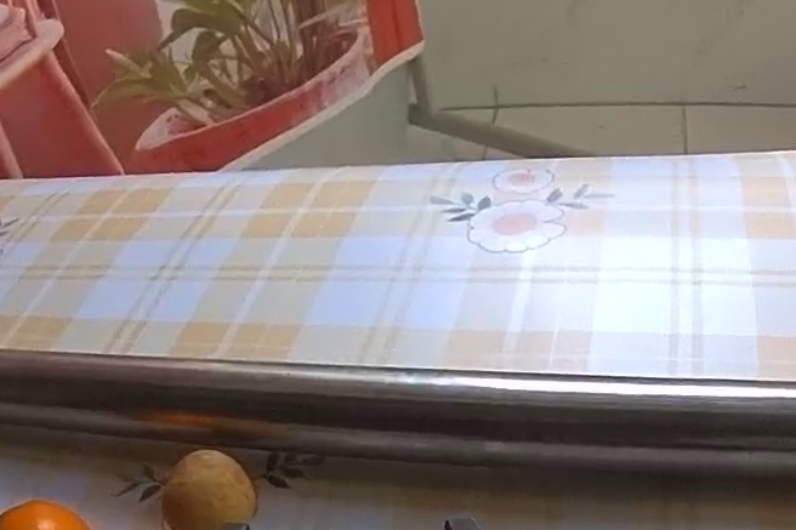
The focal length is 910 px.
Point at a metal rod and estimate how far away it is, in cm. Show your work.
Location: (401, 415)
Opposite edges: (458, 463), (462, 373)
Size in the image = √((462 - 458)² + (463 - 373)²) = 90 px
Physical size ≈ 2.5 cm
Depth = focal length · physical size / size in the image = 910 · 2.5 / 90 = 25.3 cm
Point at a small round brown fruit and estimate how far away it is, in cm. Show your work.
Location: (205, 491)
Opposite edges: (163, 521), (244, 472)
Size in the image = √((244 - 163)² + (521 - 472)²) = 95 px
Physical size ≈ 2.8 cm
Depth = focal length · physical size / size in the image = 910 · 2.8 / 95 = 26.8 cm
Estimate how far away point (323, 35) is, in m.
1.062
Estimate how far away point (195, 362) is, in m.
0.285
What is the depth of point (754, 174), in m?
0.349
